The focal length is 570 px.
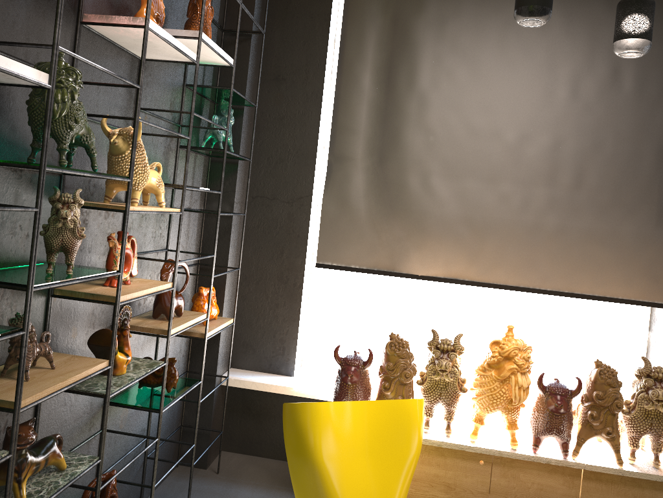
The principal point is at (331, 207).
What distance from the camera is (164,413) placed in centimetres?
329

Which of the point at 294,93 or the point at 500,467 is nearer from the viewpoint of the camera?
the point at 500,467

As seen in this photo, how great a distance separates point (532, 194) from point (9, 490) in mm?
3105

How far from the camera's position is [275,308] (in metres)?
3.84

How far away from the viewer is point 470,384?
3927 millimetres

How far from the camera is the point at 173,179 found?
3083 mm

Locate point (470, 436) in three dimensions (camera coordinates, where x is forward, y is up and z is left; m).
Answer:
(3.09, -1.23, -0.75)

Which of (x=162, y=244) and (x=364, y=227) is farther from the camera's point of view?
(x=364, y=227)

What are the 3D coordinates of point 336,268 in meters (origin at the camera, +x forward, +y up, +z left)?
(3.79, -0.41, -0.03)

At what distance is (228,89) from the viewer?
3.11 m

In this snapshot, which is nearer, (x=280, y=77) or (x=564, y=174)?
(x=564, y=174)

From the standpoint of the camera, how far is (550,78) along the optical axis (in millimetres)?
3630

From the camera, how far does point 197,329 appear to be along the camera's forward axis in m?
3.14

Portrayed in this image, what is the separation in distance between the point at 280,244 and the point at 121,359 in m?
1.68

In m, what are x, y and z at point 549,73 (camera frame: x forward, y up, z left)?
(3.63, 0.85, -1.38)

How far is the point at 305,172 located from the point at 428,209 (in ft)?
2.77

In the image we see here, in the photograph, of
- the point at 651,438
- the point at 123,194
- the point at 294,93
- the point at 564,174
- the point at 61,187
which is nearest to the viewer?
the point at 61,187

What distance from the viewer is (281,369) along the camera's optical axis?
382 cm

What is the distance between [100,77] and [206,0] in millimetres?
725

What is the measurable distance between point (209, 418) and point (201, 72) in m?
2.11

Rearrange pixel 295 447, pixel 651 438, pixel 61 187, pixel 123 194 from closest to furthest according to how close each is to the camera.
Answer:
pixel 61 187 → pixel 295 447 → pixel 123 194 → pixel 651 438

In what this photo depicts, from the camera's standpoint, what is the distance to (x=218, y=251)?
141 inches

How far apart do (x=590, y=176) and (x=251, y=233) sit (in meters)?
2.21
